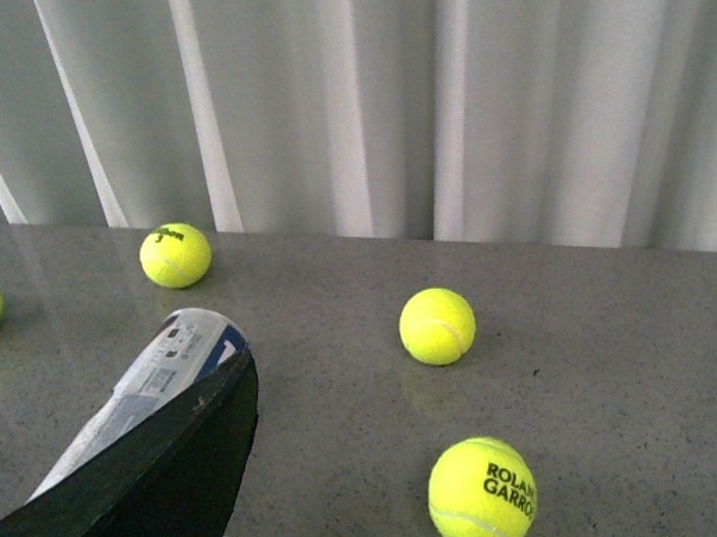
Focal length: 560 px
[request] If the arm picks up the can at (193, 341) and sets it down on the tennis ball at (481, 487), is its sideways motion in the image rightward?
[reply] yes
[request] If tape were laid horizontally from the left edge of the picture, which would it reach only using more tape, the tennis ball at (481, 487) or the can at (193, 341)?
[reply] the tennis ball
